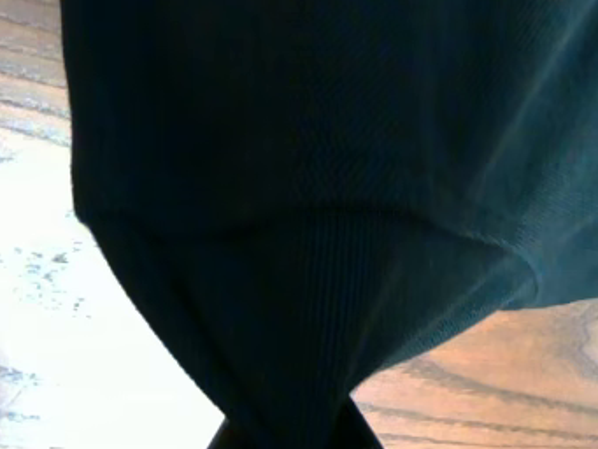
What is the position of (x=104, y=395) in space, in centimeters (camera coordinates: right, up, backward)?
(-6.6, -5.8, -19.4)

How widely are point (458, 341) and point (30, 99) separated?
0.568 ft

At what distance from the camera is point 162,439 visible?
20.5cm

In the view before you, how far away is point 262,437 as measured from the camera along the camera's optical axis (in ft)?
0.240

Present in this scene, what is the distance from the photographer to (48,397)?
0.620ft

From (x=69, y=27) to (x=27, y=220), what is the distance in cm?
5.8

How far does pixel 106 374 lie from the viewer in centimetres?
19.2

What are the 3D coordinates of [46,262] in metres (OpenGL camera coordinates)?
(-0.078, -0.011, -0.175)

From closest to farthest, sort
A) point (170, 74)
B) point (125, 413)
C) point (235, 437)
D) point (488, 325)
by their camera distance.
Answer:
point (235, 437) → point (170, 74) → point (125, 413) → point (488, 325)

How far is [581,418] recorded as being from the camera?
0.840 ft

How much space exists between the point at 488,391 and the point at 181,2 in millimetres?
190

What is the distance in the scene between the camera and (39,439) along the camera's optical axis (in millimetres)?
193

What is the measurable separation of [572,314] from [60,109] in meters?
0.208

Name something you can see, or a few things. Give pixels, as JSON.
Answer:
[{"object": "black shirt", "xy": [430, 58]}]

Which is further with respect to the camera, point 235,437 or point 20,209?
point 20,209

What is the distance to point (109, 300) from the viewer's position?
0.184 m

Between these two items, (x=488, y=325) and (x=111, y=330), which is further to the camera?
(x=488, y=325)

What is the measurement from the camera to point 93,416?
0.641 feet
